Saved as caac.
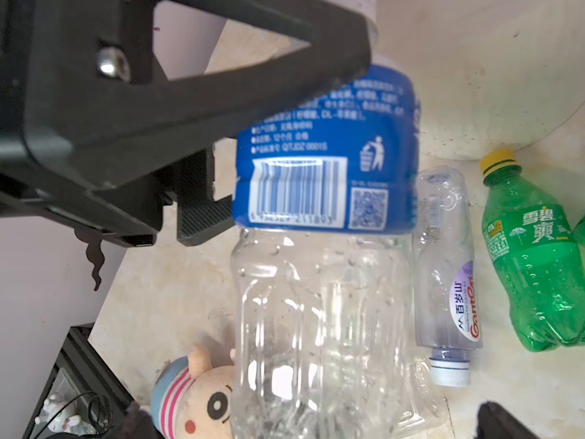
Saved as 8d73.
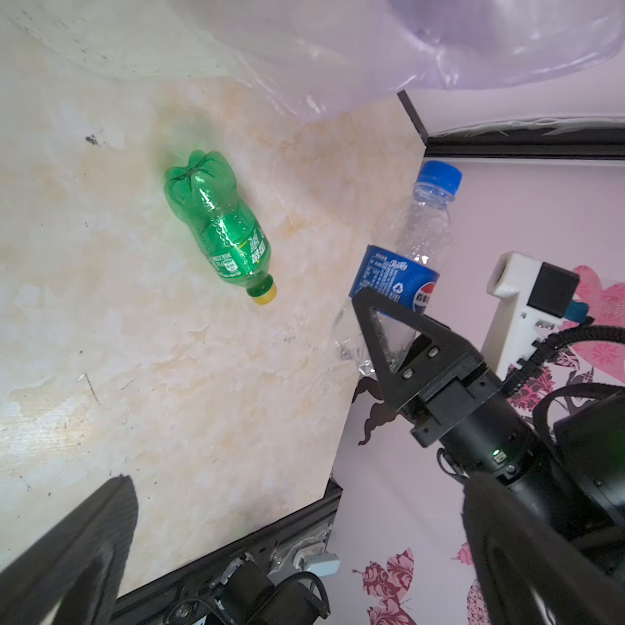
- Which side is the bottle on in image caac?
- right
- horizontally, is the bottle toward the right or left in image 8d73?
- left
